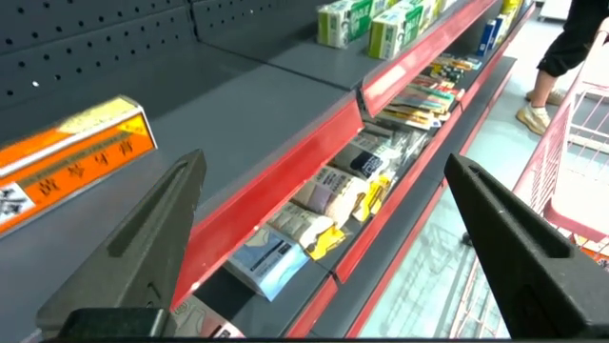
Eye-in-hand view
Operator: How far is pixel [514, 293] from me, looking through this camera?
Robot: Around 9.1 centimeters.
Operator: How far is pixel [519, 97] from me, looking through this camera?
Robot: Around 212.3 centimeters.
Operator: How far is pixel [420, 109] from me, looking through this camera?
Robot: Around 107.7 centimeters.
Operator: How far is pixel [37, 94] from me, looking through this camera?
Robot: Around 38.6 centimeters.
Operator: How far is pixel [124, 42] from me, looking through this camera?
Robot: Around 44.2 centimeters.
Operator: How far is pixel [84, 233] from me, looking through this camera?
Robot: Around 23.6 centimeters.
